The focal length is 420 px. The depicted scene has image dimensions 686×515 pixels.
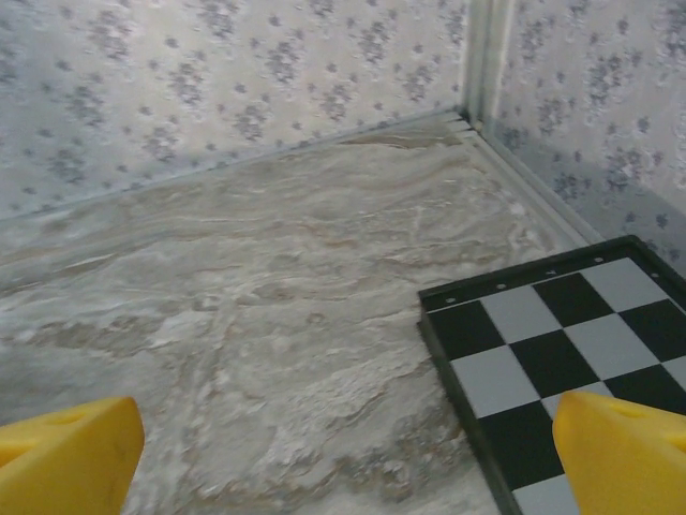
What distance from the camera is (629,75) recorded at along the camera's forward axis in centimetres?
36.6

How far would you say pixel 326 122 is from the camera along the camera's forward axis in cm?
56.9

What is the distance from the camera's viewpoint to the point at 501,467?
223 millimetres

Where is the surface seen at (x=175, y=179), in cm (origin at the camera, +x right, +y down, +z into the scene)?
(-22.6, -10.4, 55.6)

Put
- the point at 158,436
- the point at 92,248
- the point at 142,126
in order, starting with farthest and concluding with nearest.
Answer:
the point at 142,126 > the point at 92,248 > the point at 158,436

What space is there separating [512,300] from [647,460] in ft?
0.786

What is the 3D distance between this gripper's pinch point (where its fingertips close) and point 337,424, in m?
0.213

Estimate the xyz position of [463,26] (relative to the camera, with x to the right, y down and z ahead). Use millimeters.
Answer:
(152, -296, 531)

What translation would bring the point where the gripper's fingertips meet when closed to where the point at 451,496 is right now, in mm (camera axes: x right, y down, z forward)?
(64, 109, 158)

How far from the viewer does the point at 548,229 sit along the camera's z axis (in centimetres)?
39.8

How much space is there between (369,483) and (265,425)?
8.3 centimetres

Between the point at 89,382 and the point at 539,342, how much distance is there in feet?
1.124

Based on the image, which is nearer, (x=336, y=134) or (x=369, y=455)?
(x=369, y=455)

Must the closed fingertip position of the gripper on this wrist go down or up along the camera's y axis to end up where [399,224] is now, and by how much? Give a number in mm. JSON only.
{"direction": "up", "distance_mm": 69}

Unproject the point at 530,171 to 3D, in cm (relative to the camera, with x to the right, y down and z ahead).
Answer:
(23.9, -11.2, 53.7)

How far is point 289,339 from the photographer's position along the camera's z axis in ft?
1.128

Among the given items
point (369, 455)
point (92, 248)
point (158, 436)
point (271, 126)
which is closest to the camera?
point (369, 455)

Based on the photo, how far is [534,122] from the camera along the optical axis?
511 mm

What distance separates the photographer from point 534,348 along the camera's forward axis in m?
0.269

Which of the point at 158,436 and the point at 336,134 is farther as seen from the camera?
the point at 336,134

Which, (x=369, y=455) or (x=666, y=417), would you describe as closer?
(x=666, y=417)

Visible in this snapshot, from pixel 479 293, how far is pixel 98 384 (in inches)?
12.11

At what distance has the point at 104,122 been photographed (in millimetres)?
491

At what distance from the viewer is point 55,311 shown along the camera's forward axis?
1.292 feet

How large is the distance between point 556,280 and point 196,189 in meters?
0.405

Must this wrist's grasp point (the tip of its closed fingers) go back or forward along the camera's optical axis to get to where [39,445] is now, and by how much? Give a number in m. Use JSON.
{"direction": "back", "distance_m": 0.023}

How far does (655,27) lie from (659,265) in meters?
0.195
